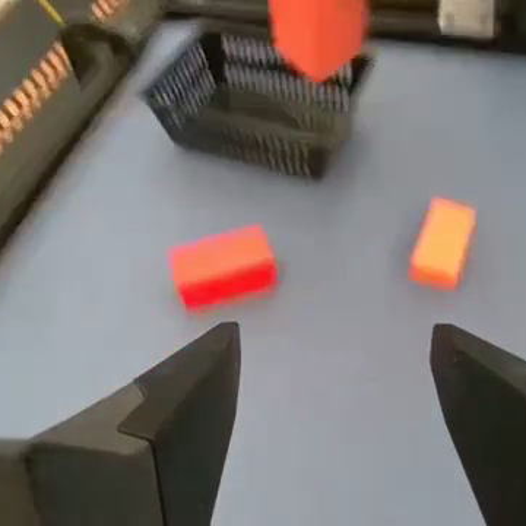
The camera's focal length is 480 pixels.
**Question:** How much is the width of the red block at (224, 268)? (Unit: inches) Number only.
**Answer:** 1.7

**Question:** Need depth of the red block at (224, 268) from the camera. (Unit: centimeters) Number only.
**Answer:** 29.3

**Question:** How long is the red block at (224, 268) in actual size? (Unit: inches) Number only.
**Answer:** 2.4

